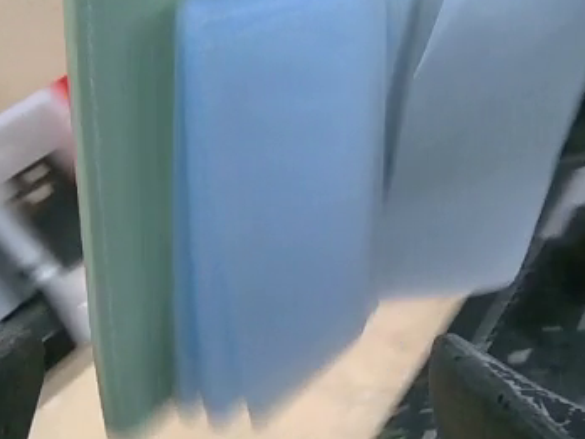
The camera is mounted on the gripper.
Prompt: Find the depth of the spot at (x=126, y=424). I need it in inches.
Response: 5.6 in

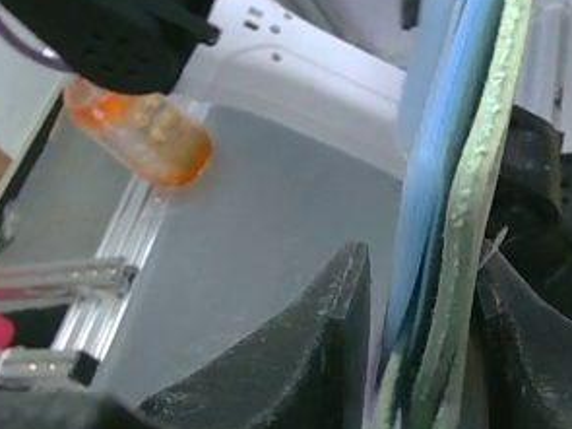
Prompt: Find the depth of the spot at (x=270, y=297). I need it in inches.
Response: 29.1 in

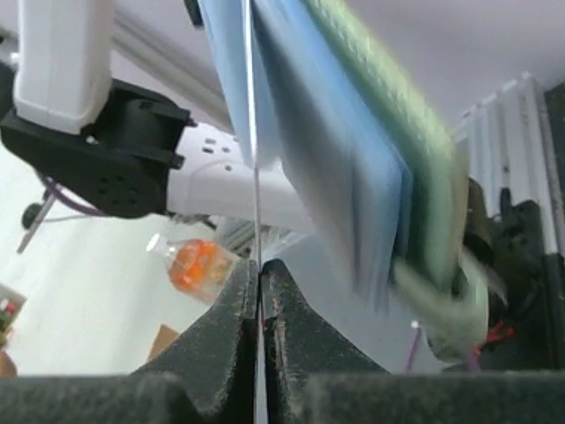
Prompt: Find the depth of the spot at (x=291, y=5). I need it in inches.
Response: 4.3 in

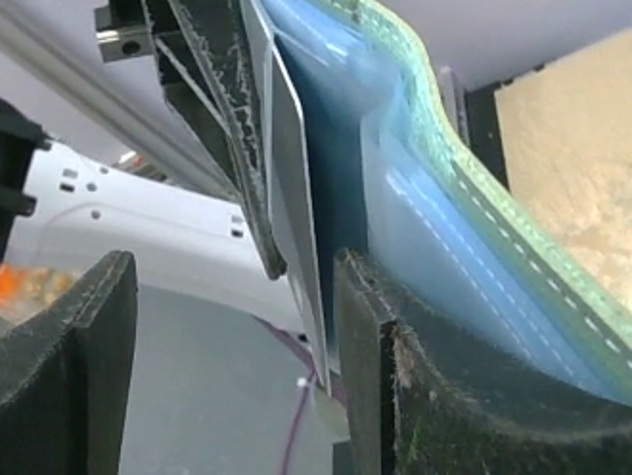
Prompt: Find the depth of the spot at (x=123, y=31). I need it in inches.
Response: 8.8 in

